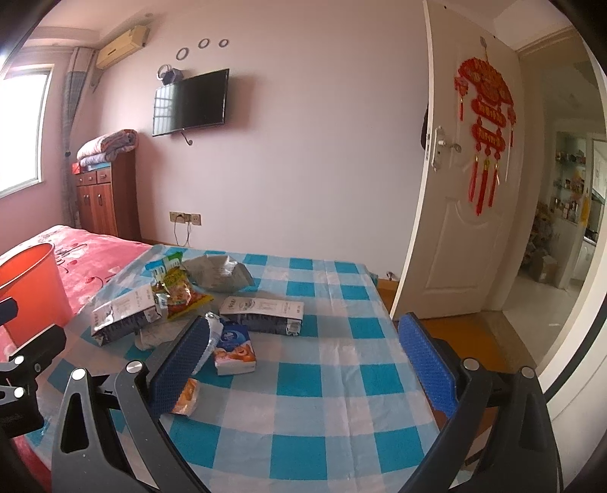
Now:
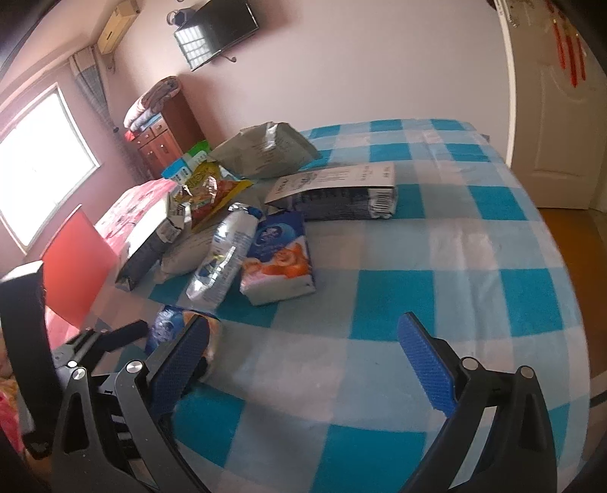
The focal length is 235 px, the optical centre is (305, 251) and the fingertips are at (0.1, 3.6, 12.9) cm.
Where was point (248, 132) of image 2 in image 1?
[212, 256]
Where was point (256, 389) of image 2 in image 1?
[226, 420]
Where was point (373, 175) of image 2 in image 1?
[290, 310]
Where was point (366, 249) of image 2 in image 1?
[283, 351]
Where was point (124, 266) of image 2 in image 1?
[106, 326]
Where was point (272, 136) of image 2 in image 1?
[230, 269]
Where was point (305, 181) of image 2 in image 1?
[248, 305]
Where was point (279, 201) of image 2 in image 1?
[231, 315]
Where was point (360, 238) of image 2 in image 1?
[279, 345]
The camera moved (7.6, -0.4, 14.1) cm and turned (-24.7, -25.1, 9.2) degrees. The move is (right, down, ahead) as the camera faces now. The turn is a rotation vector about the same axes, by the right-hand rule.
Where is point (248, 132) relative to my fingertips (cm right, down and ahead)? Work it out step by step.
Same point in image 1: (212, 256)
Lens distortion: large, but it mostly cancels out here
With the camera's turn undone = (212, 256) rotated by (24.7, 25.1, -9.2) degrees = (311, 158)
Parallax in x = 311 - 248 = 63 px
Pixels from centre = 311 - 305 = 6 px
Depth = (focal length * move right - pixels from centre * move ahead) / parallax = (235 * 7.6 - 6 * 14.1) / 63 = (1786 - 84.6) / 63 = 1701.4 / 63 = 27.0 cm
Right of the camera: about -7.5 cm
Down from the camera: about -15.4 cm
From the fingertips = (right, down, depth) - fingertips = (-7.5, -15.4, 27.0) - (0.1, 3.6, 12.9) = (-7.6, -19.0, 14.1) cm
Between the fingers? no
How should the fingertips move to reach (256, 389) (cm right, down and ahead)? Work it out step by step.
Same point in image 1: (226, 420)
Lens distortion: too large to triangulate
Depth by eye: about 13.4 cm
Right of the camera: about -3.3 cm
Down from the camera: about 9.2 cm
From the fingertips = (right, down, depth) - fingertips = (-3.3, 9.2, 13.4) - (0.1, 3.6, 12.9) = (-3.4, 5.6, 0.5) cm
Between the fingers? no
